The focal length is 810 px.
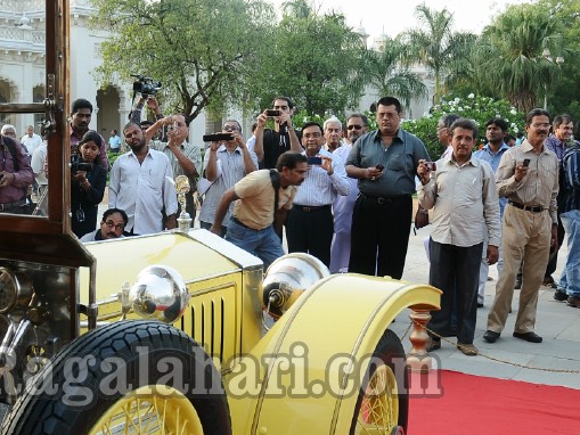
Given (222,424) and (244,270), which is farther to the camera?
(244,270)

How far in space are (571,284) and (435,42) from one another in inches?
1473

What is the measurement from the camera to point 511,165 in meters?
7.12

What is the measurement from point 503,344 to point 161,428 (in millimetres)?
5152

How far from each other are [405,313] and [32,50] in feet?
19.3

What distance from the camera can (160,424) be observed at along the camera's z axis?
2230 millimetres

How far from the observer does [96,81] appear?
96.3ft

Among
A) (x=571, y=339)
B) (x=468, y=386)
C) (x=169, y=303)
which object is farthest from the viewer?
(x=571, y=339)

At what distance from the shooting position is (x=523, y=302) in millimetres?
7060

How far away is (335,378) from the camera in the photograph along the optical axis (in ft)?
9.77

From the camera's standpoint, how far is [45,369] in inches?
77.4

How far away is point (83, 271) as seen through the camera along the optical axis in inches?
111

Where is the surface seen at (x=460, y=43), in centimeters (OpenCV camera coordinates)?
(889, -915, 4423)

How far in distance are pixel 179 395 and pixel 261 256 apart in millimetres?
4156

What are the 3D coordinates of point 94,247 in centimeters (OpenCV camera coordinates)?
(-80, 12, 325)

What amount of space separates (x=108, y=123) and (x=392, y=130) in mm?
33127

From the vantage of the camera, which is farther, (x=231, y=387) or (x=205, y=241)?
(x=205, y=241)

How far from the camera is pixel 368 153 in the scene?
22.3 feet

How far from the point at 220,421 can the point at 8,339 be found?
0.66 meters

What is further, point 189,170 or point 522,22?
point 522,22

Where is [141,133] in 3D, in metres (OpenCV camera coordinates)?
(-1.22, -0.69, 6.62)

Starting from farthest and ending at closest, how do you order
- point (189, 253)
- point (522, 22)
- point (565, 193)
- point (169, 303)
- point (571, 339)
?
point (522, 22) > point (565, 193) > point (571, 339) > point (189, 253) > point (169, 303)

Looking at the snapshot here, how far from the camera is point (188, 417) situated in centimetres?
228
